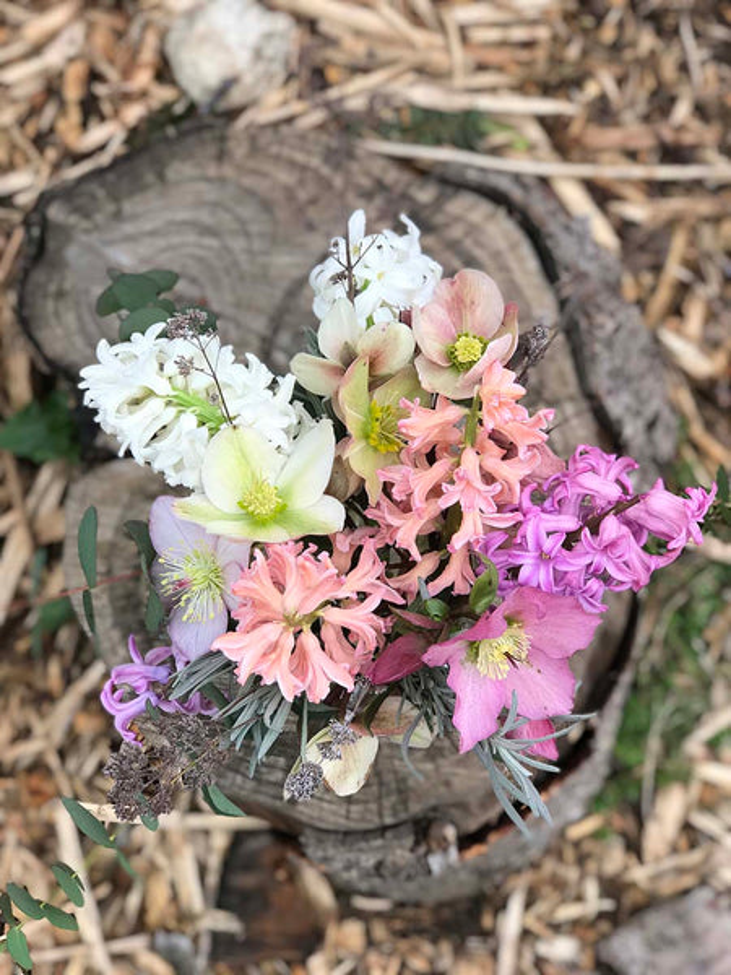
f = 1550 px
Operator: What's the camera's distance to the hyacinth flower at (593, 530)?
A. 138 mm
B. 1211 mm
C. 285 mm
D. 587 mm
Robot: D. 587 mm
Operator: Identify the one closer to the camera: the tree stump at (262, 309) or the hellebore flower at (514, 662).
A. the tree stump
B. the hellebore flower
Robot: B. the hellebore flower
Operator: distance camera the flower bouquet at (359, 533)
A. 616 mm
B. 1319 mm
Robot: A. 616 mm
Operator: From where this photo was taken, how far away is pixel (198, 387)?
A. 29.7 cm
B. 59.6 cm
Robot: B. 59.6 cm
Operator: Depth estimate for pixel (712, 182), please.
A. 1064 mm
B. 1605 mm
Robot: A. 1064 mm
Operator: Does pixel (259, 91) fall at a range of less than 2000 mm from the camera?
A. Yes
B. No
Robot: A. Yes
